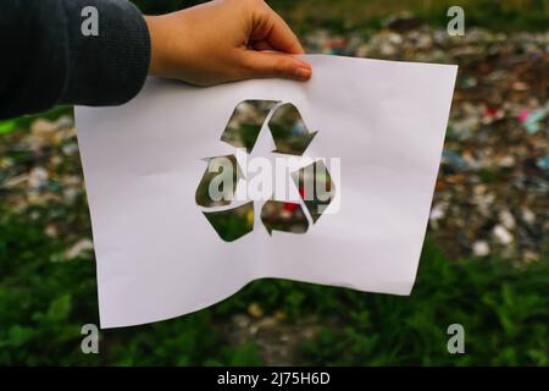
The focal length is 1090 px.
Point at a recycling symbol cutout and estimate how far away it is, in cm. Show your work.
Pixel: (271, 208)
Opposite edges: (240, 237), (287, 103)
Size in pixels = √((287 − 240)² + (237 − 103)²) = 142 px
Physical size ≈ 11.9 cm
Depth = focal length × physical size / size in pixels = 1090 × 11.9 / 142 = 91.3 cm
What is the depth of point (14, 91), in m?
0.504
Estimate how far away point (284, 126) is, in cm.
111.7
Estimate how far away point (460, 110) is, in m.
1.222
